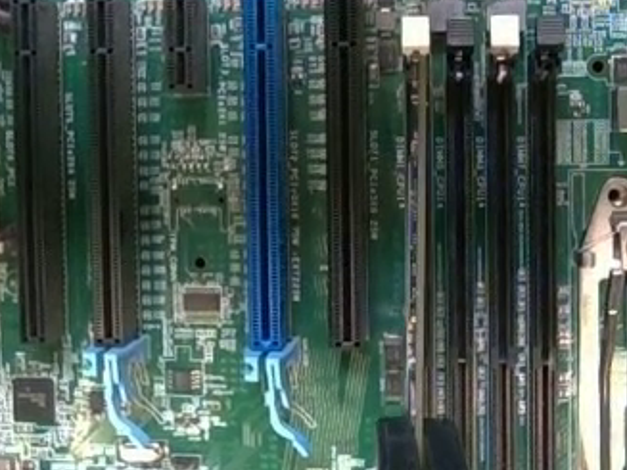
| real distance the motherboard located at <206, 192> to the ram located at <417, 242> | 0.06 m |
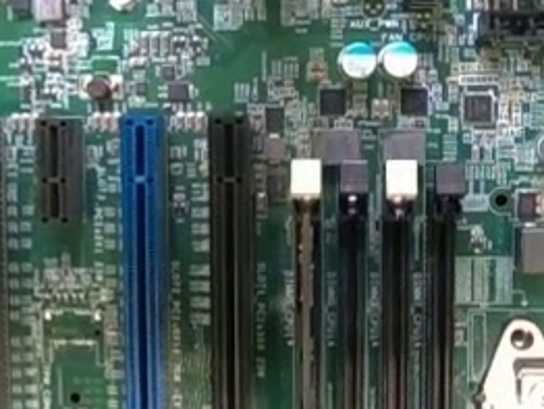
| real distance the surface at <204, 362> to the surface at <84, 100> | 0.07 m |
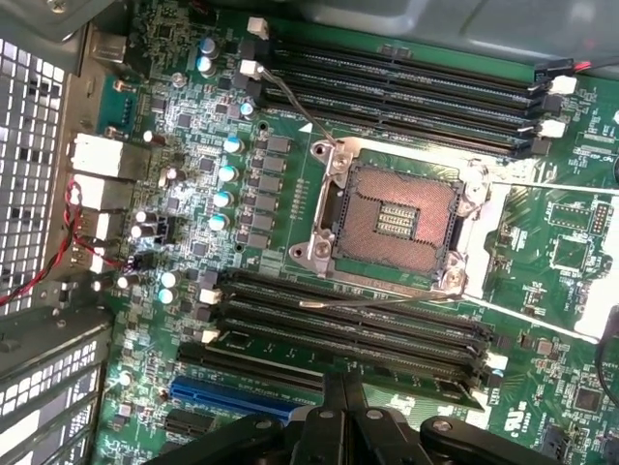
| real distance the surface at <499, 239> to the surface at <546, 418> | 0.10 m |
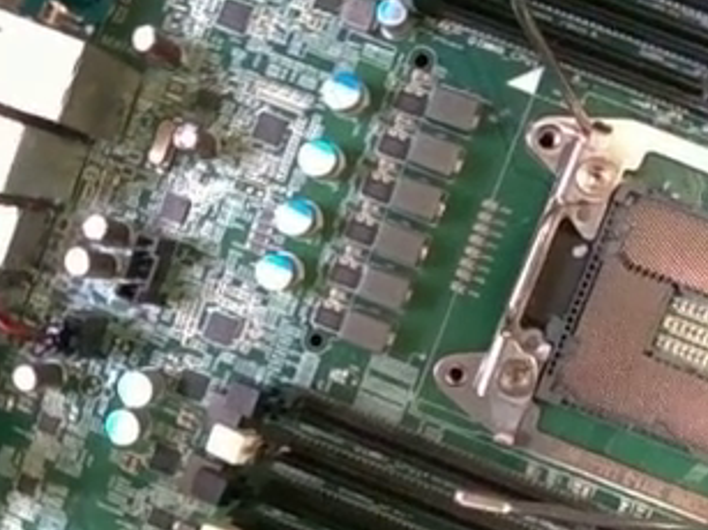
| real distance the surface at <658, 528> to the surface at <510, 443> | 0.04 m |
